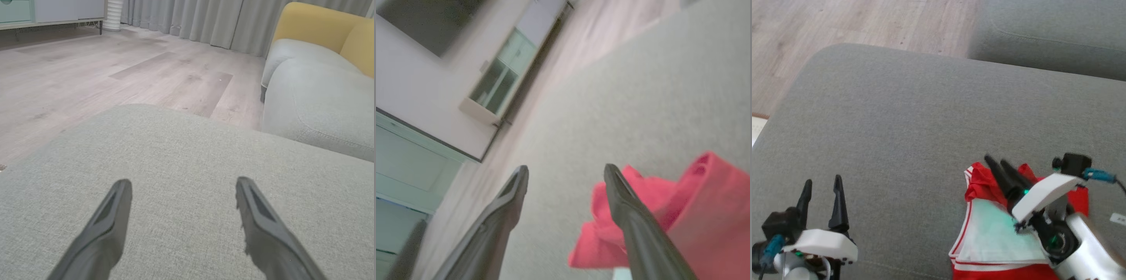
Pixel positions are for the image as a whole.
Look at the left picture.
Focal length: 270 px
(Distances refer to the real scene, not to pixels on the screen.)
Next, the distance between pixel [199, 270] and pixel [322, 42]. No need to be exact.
290cm
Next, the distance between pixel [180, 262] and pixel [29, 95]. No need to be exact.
137cm
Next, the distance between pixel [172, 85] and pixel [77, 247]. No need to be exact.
182cm
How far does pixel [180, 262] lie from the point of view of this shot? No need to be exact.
21cm
